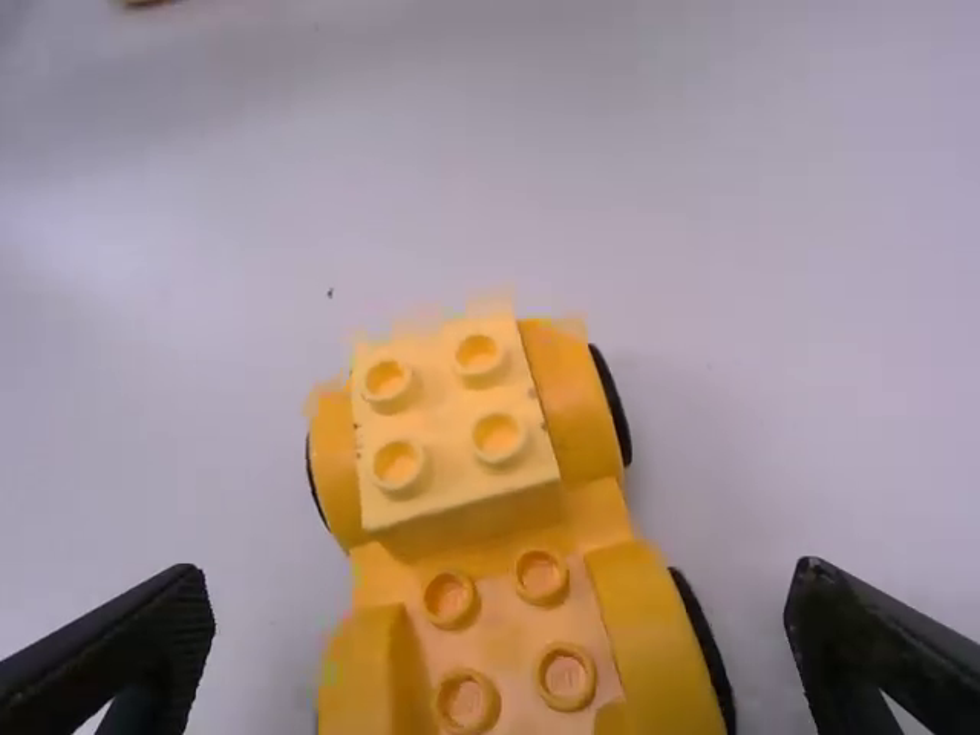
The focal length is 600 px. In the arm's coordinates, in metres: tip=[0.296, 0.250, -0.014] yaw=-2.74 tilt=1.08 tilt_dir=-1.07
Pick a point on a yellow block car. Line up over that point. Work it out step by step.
Yellow block car: pixel (461, 496)
Where the gripper would land: (498, 597)
Error right in the image ≈ -0.003 m
Error up in the image ≈ 0.011 m
Image right, in the arm's axes = (cos(yaw), sin(yaw)) = (cos(-2.74), sin(-2.74)) = (-0.920, -0.391)
Image up, in the arm's axes = (-sin(yaw), cos(yaw)) = (0.391, -0.920)
Move = error right × image right + error up × image up = -0.003 × (-0.920, -0.391) + 0.011 × (0.391, -0.920) = (0.007, -0.009) m
Goal = tip + move = (0.296, 0.250) + (0.007, -0.009) = (0.303, 0.241) m
Length of the move = √(0.007² + (-0.009)²) = 0.011 m
Lined up before moving (within 0.02 m)? 0.011 < 0.02, so yes
